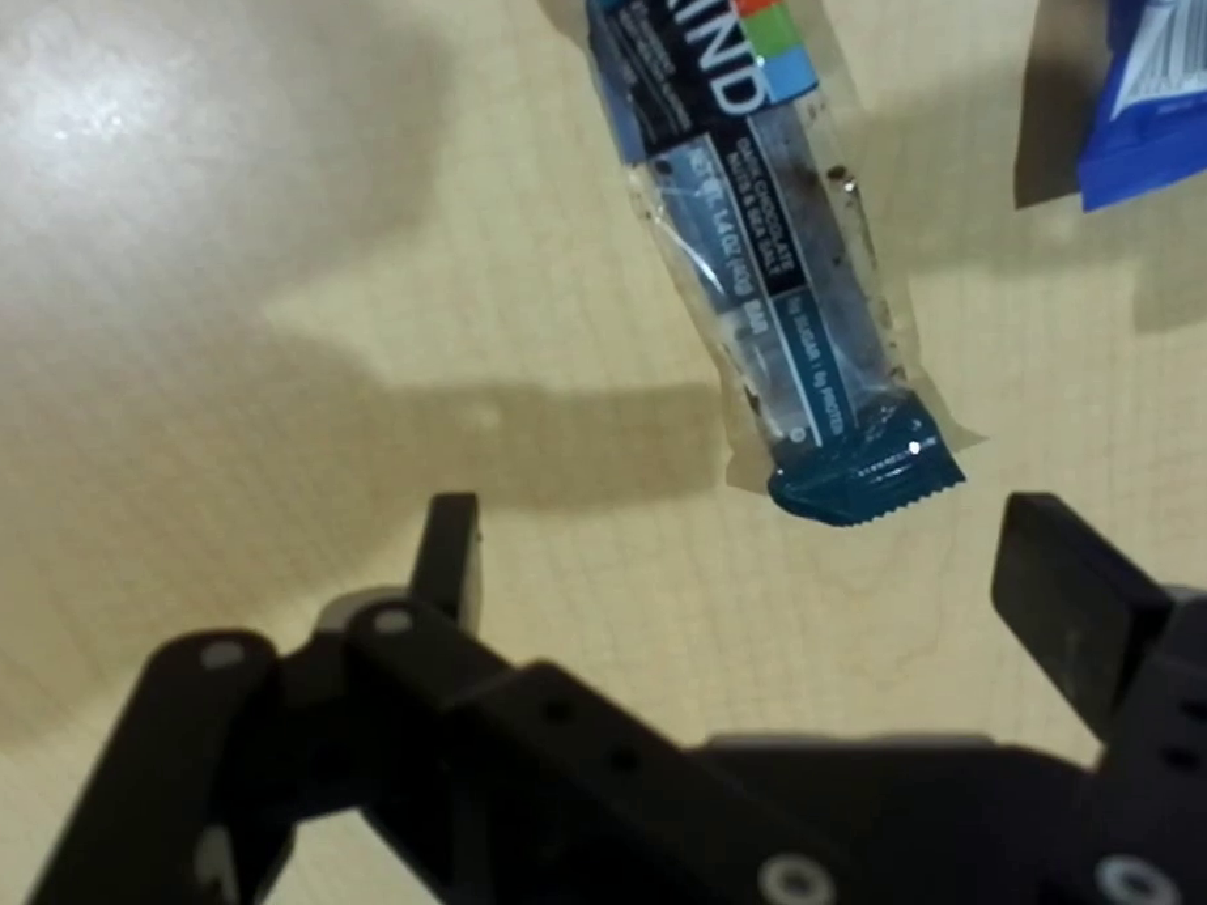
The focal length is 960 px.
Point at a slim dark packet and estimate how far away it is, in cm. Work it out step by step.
Location: (706, 76)
Opposite edges: (668, 262), (858, 194)
Size in pixels = √((858 - 668)² + (262 - 194)²) = 202 px
True size ≈ 4.4 cm
Depth = focal length · true size / size in pixels = 960 · 4.4 / 202 = 20.9 cm
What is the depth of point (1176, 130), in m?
0.195
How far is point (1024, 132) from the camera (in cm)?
20.9
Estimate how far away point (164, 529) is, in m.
0.274
